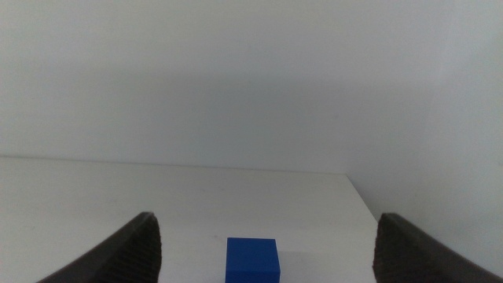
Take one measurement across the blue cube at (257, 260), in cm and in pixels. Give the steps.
True size ≈ 5.0 cm
Edge pixels: (226, 260), (278, 260)
Size in pixels = 278 - 226 = 52 px
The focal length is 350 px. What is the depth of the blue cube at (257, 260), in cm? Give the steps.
Distance = focal length · true size / size in pixels = 350 · 5.0 / 52 = 33.7 cm
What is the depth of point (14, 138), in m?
0.644
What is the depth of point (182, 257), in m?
0.413
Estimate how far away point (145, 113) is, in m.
0.639
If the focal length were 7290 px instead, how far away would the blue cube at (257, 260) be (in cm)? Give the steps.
Distance = focal length · true size / size in pixels = 7290 · 5.0 / 52 = 701.0 cm
